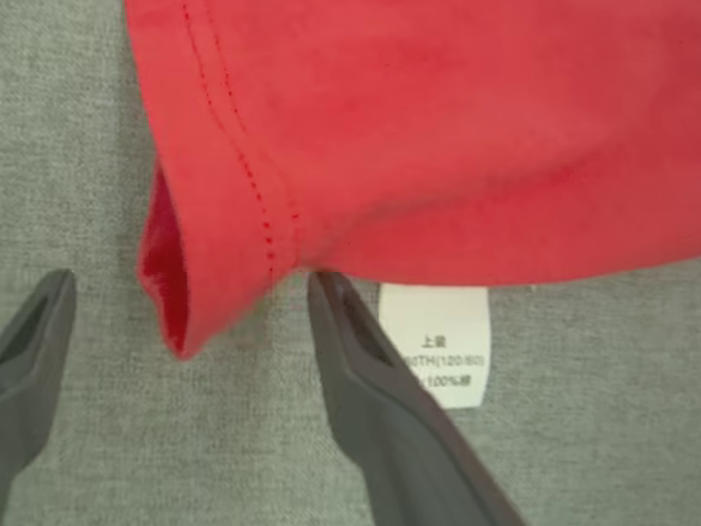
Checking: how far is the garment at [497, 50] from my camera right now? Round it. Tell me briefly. Measured from the camera, the garment at [497, 50] is 14 cm away.
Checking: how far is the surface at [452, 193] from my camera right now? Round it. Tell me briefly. Measured from the camera, the surface at [452, 193] is 12 cm away.
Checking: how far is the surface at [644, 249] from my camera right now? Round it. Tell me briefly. Measured from the camera, the surface at [644, 249] is 16 cm away.
